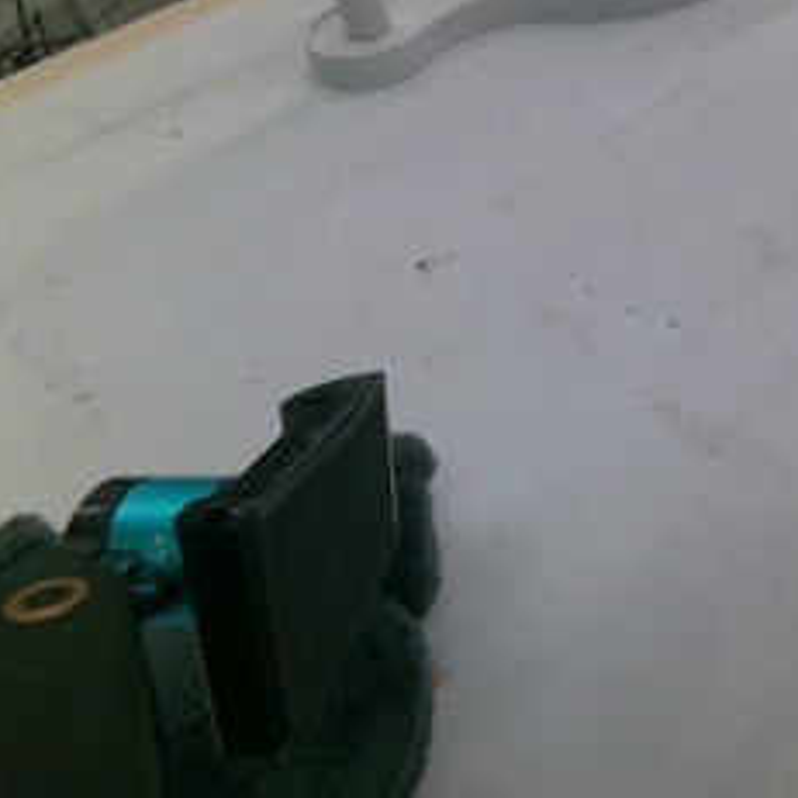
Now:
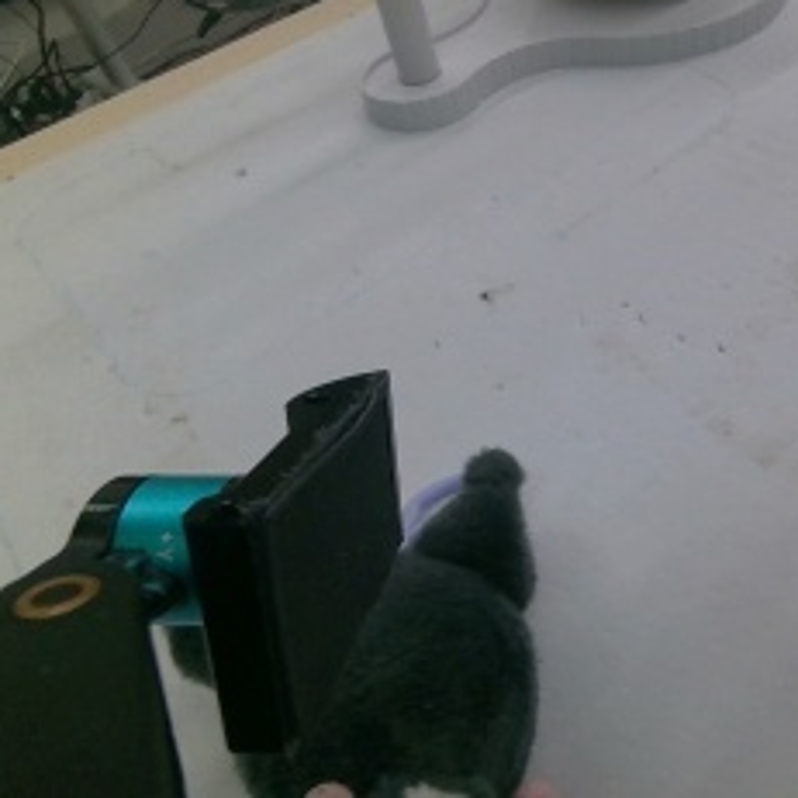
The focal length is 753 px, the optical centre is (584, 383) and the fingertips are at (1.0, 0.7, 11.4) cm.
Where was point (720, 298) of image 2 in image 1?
[676, 269]
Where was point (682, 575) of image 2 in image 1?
[614, 576]
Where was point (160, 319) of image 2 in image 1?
[72, 289]
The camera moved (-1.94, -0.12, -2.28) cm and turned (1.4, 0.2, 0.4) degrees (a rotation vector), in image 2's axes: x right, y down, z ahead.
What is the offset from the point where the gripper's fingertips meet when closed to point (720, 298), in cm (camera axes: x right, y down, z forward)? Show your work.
In image 1: (676, 269)
Lens distortion: small
Corrected for the turn = (676, 269) rotated by (-1.4, -0.2, -0.4) degrees = (672, 287)
Parallax in x = 672 − 720 = -48 px
Pixels from centre = 672 − 584 = 88 px
Depth = (focal length × move right − pixels from centre × move ahead) / parallax = (753 × (-1.94) − 88 × (-2.28)) / (-48) = (-1460.82 − (-200.64)) / (-48) = -1260.18 / (-48) = 26.3 cm
Right of the camera = (x − centre x) × depth / focal length = (720 − 584) × 26.3 / 753 = 4.8 cm
Down from the camera = (y − centre y) × depth / focal length = (298 − 383) × 26.3 / 753 = -3.0 cm
Offset = (right, down, depth) − fingertips = (4.8, -3.0, 26.3) − (1.0, 0.7, 11.4) = (3.8, -3.7, 14.9) cm
Is that point where the fingertips would close? no
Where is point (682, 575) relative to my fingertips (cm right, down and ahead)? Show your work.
In image 1: (614, 576)
Lens distortion: small
Corrected for the turn = (614, 576) rotated by (-1.4, -0.2, -0.4) degrees = (613, 596)
Parallax in x = 613 − 682 = -69 px
Pixels from centre = 613 − 584 = 29 px
Depth = (focal length × move right − pixels from centre × move ahead) / parallax = (753 × (-1.94) − 29 × (-2.28)) / (-69) = (-1460.82 − (-66.12)) / (-69) = -1394.7 / (-69) = 20.2 cm
Right of the camera = (x − centre x) × depth / focal length = (682 − 584) × 20.2 / 753 = 2.6 cm
Down from the camera = (y − centre y) × depth / focal length = (575 − 383) × 20.2 / 753 = 5.2 cm
Offset = (right, down, depth) − fingertips = (2.6, 5.2, 20.2) − (1.0, 0.7, 11.4) = (1.6, 4.5, 8.8) cm
Is that point where the fingertips would close? no
